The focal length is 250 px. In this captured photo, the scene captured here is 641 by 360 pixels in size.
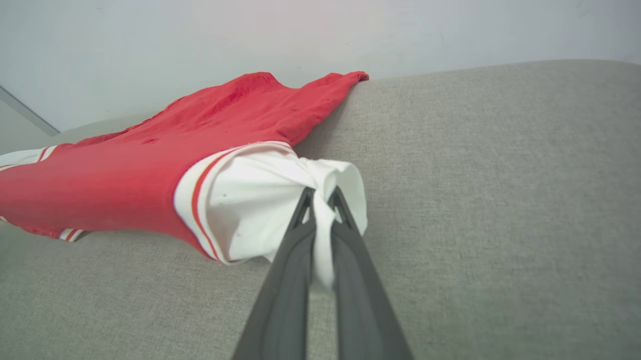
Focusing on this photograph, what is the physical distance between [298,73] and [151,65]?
35.5cm

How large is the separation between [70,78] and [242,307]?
0.87 meters

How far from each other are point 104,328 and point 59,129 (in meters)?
1.04

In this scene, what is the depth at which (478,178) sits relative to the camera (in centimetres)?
18.1

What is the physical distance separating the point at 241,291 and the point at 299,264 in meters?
0.12

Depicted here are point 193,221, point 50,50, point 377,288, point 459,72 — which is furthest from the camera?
point 50,50

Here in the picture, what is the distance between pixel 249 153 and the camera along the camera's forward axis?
0.12 meters

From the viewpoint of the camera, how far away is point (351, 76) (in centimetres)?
33.0

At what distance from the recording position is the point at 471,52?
434mm

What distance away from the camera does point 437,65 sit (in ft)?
1.52

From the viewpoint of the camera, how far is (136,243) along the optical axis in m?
0.22

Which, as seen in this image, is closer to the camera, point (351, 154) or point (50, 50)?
point (351, 154)

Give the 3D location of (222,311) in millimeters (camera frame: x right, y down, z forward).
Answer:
(-66, 92, 164)

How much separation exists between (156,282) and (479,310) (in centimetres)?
22.7

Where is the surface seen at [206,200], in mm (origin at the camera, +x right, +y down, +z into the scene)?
(-52, 11, 112)

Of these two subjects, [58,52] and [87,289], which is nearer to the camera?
[87,289]

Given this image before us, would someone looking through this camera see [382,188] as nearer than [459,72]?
Yes

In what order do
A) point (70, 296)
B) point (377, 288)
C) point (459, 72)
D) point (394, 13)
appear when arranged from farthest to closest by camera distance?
point (394, 13) > point (459, 72) > point (70, 296) > point (377, 288)

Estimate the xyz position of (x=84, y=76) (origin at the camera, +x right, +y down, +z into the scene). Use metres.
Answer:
(-0.622, -0.269, 0.618)

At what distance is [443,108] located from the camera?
241 millimetres

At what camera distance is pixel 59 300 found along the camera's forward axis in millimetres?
201

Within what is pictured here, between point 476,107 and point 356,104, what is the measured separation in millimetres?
121

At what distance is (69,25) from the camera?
0.51 m
